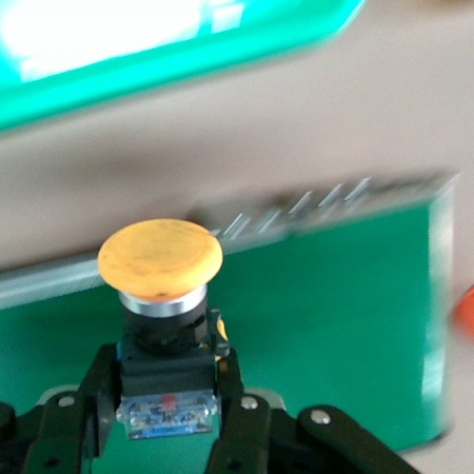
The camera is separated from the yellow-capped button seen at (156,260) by 0.132 metres.
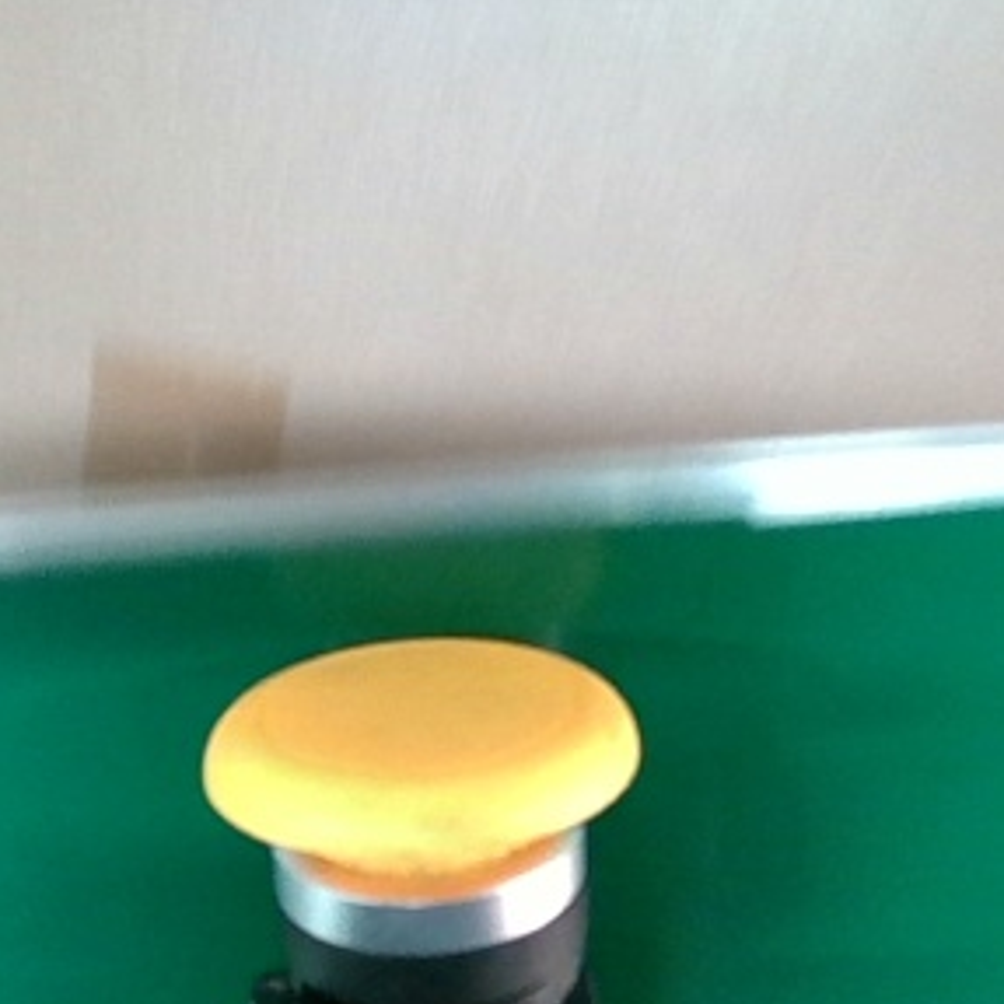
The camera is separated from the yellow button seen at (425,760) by 0.126 metres.
